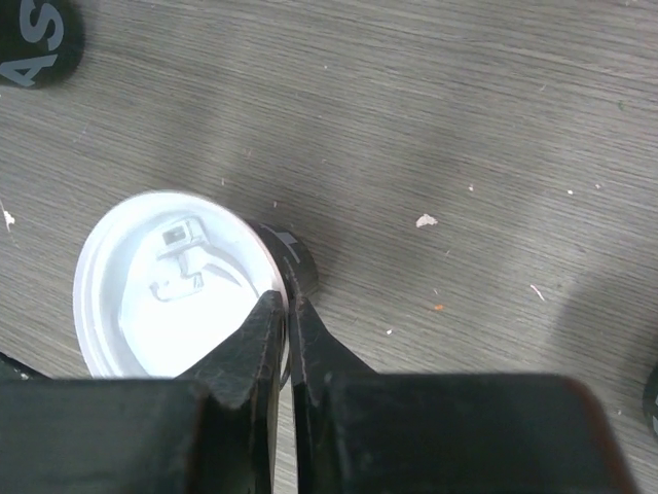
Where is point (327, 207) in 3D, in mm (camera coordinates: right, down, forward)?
(-1, -22, 246)

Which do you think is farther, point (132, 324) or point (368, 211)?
point (368, 211)

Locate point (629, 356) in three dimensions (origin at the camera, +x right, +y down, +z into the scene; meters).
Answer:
(0.145, 0.053, 0.224)

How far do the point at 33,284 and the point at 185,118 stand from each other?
163 millimetres

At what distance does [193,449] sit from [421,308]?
0.713ft

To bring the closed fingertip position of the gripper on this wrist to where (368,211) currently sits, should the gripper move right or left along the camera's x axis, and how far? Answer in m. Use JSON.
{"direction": "right", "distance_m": 0.036}

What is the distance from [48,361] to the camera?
0.980ft

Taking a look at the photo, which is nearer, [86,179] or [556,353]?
[556,353]

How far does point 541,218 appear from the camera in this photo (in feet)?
0.740

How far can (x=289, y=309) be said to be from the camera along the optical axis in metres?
0.132

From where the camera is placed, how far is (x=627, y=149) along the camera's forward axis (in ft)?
0.705

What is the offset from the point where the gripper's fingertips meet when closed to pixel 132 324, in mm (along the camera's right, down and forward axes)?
(-61, 10, 17)

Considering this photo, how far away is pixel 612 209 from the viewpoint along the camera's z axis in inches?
8.62

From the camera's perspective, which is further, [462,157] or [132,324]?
[462,157]

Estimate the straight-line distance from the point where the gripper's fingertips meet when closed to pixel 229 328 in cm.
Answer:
2.4

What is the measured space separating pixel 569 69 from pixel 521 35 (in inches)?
1.07

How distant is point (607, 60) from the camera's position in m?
0.213

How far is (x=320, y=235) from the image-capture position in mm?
249

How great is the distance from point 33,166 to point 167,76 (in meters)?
0.116

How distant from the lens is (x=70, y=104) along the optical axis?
0.272 m

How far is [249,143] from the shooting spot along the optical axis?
251 millimetres

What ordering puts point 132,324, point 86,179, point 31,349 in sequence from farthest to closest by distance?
point 31,349
point 86,179
point 132,324

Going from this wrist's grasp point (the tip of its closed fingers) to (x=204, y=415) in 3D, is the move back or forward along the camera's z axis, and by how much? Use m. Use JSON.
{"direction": "back", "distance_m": 0.111}

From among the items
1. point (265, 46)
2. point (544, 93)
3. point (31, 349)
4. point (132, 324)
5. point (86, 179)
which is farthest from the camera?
point (31, 349)

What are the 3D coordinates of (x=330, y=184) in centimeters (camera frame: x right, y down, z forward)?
(0.0, -3.4, 24.4)

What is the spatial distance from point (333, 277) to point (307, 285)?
17 mm

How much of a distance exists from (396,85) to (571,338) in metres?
0.154
